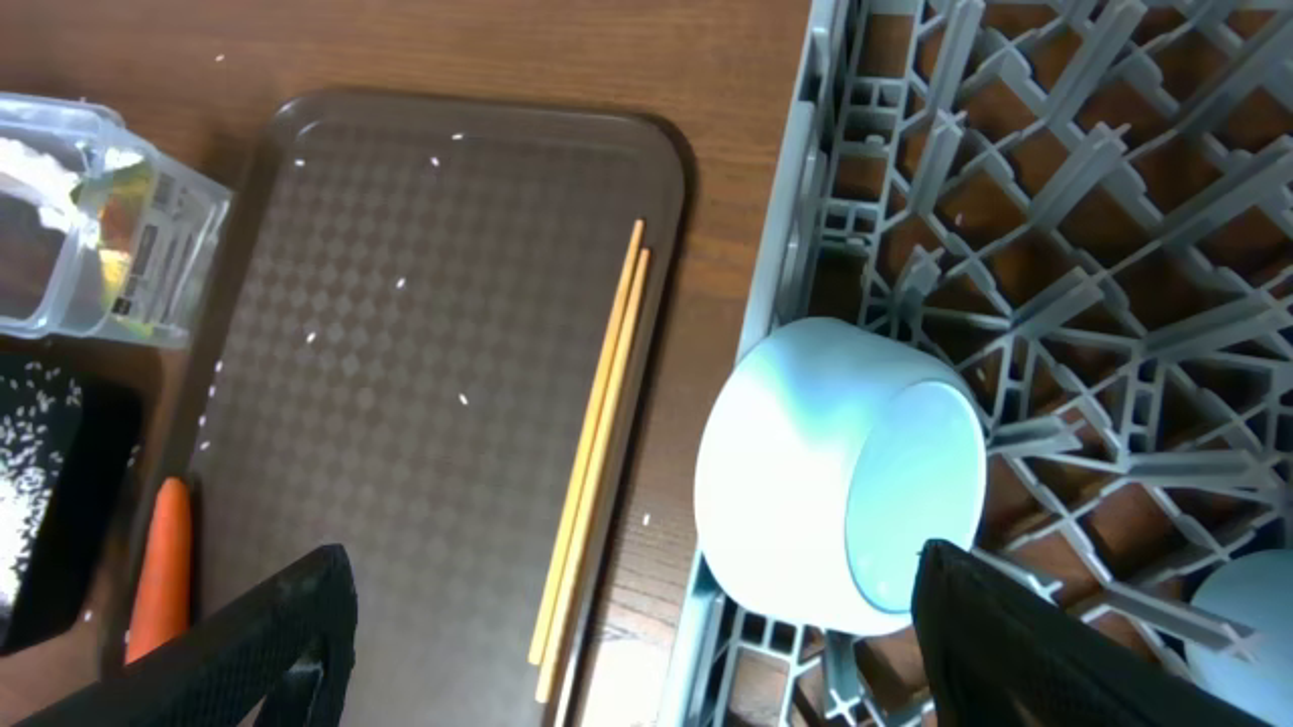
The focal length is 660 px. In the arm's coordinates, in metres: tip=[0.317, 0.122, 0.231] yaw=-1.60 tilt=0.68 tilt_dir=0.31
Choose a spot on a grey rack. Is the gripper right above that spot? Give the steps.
Grey rack: at (1227, 340)
Where the gripper would land: (743, 543)
Error right in the picture ≈ 0.193 m
Error up in the picture ≈ 0.081 m
Picture right, in the arm's axes = (cos(yaw), sin(yaw)) = (cos(-1.60), sin(-1.60)) = (-0.029, -1.000)
Picture up, in the arm's axes = (-sin(yaw), cos(yaw)) = (1.000, -0.029)
Move = error right × picture right + error up × picture up = 0.193 × (-0.029, -1.000) + 0.081 × (1.000, -0.029) = (0.075, -0.195) m
Goal = tip + move = (0.317, 0.122) + (0.075, -0.195) = (0.392, -0.073) m
Length of the move = √(0.075² + (-0.195)²) = 0.209 m
Lined up (within 0.02 m)? 0.209 ≥ 0.02, so no
